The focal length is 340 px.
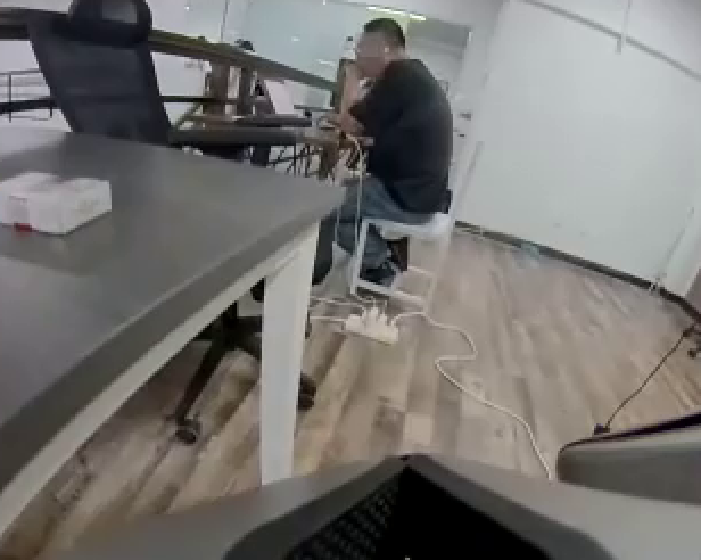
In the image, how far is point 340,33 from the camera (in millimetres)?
3789

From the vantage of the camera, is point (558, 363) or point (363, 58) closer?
point (363, 58)

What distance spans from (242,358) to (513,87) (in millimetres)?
2888

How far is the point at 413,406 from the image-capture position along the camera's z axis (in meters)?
1.081

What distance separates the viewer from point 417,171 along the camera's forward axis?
1310 mm

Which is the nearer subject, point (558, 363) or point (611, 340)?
point (558, 363)

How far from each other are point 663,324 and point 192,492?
10.339ft

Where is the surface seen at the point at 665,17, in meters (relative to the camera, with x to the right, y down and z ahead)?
(2.536, -2.254, 1.715)

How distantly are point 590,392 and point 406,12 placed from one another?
4332 millimetres

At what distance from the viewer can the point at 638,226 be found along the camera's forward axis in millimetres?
2527

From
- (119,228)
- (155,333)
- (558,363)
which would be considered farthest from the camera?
(558,363)

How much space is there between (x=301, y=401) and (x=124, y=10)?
1.186 meters

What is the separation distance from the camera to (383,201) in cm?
138.6

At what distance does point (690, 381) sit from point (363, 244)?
2092 mm

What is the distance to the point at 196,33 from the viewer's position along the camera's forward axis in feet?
11.790

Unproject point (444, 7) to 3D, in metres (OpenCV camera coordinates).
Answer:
(1.009, -3.181, 3.282)

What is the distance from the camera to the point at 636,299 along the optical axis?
2427 millimetres

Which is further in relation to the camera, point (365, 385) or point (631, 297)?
point (631, 297)

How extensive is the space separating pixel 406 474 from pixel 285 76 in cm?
206.9

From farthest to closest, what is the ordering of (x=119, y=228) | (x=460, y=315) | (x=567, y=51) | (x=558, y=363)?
(x=567, y=51) > (x=460, y=315) > (x=558, y=363) > (x=119, y=228)

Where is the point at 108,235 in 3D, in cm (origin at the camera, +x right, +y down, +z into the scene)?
(-16.3, -3.0, 20.9)

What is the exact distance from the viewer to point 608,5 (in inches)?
73.10

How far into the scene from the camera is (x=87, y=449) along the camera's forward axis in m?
0.734
